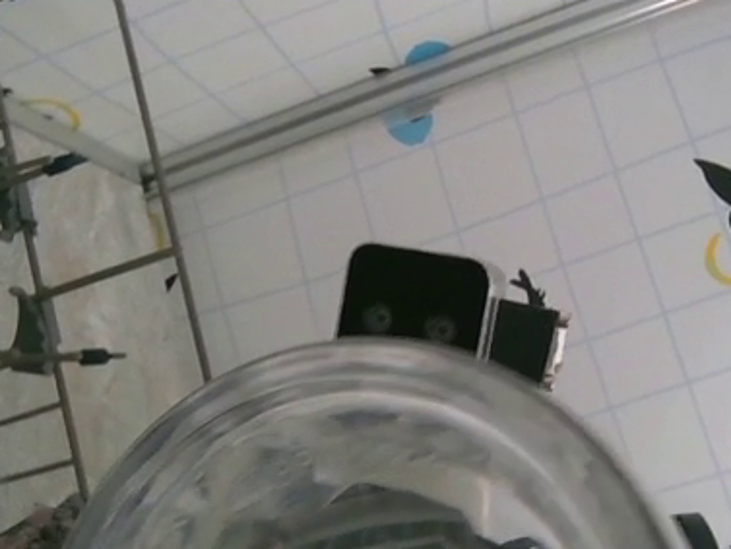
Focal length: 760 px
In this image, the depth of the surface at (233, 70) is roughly 27 inches.
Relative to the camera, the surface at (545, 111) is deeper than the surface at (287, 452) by 26 inches.
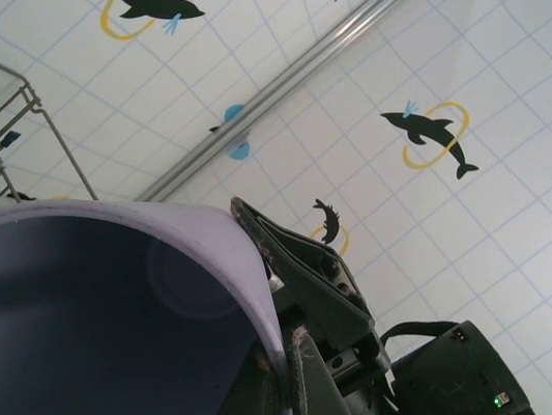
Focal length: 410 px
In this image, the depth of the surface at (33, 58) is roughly 18 inches.
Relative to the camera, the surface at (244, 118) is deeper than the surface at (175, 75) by 7 inches.
